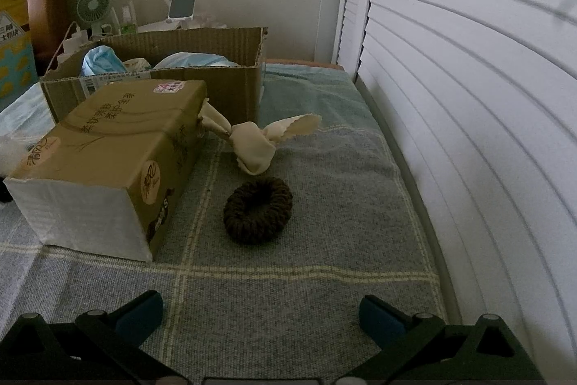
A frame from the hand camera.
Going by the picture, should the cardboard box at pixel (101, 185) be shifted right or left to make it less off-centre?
Right.
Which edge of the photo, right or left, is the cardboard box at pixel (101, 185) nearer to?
Left.
